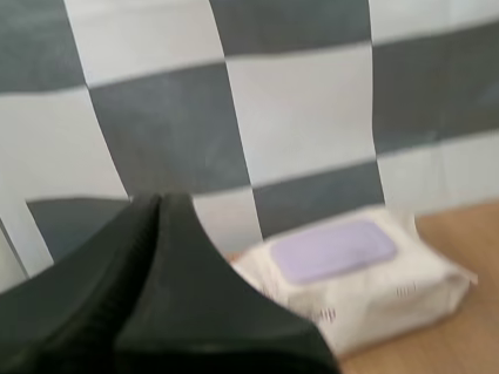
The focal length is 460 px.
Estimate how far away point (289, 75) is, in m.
0.494
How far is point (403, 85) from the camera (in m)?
0.497
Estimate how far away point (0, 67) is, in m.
0.484
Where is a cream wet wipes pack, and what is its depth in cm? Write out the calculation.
Pixel: (358, 272)
Edge pixels: (335, 217), (378, 340)
Size in pixels = √((378 - 335)² + (340 - 217)²) = 130 px
Real size ≈ 12.3 cm
Distance = focal length × real size / size in pixels = 460 × 12.3 / 130 = 43.5 cm
